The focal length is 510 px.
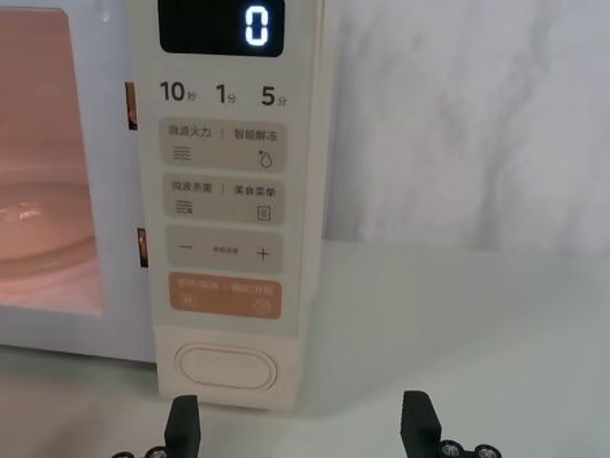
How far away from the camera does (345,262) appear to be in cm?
49.2

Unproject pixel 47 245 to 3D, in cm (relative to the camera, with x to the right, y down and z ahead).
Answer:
(-19.3, 1.2, 37.3)

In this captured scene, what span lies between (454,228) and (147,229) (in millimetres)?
439

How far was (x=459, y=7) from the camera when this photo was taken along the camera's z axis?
51.6cm

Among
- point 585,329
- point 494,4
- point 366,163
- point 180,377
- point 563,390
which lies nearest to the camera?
point 180,377

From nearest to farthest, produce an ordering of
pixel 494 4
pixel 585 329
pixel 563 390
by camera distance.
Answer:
pixel 563 390 < pixel 585 329 < pixel 494 4

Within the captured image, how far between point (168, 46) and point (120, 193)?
7.4cm

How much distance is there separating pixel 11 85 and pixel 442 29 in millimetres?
423

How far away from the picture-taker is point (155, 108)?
0.740ft

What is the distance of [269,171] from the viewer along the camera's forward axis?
0.233 meters

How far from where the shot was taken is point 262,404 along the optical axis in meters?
0.290

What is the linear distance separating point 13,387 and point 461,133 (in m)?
0.480

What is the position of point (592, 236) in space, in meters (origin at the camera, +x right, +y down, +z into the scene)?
(0.326, 0.008, 0.598)

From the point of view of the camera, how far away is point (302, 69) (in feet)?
0.703

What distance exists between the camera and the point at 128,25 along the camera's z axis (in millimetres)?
213

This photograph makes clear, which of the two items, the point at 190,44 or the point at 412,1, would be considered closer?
the point at 190,44

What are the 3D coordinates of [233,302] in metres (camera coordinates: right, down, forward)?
(-0.037, 0.038, 0.262)

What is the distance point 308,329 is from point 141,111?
0.724 ft

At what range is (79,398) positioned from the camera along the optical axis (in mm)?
304

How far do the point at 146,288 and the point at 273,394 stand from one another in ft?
0.305

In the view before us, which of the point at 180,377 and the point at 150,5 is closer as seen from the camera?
the point at 150,5

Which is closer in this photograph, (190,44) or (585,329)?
(190,44)

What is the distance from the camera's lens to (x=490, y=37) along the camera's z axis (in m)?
0.524
